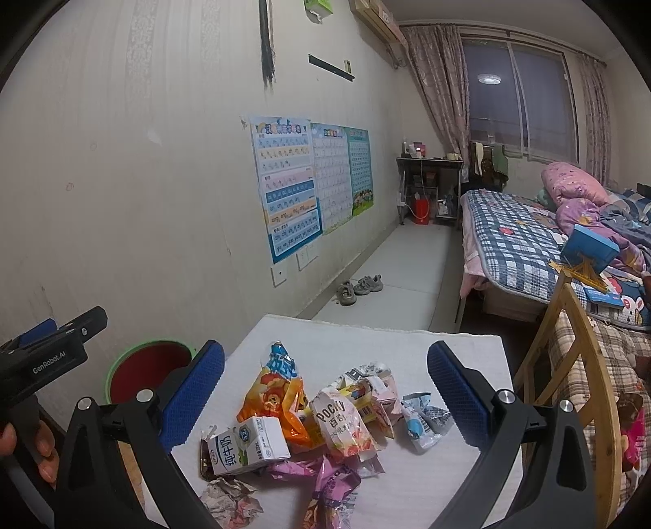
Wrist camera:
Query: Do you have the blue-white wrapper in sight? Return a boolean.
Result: true
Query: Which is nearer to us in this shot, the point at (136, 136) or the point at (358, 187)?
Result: the point at (136, 136)
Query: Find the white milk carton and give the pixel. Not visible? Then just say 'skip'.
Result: (248, 446)
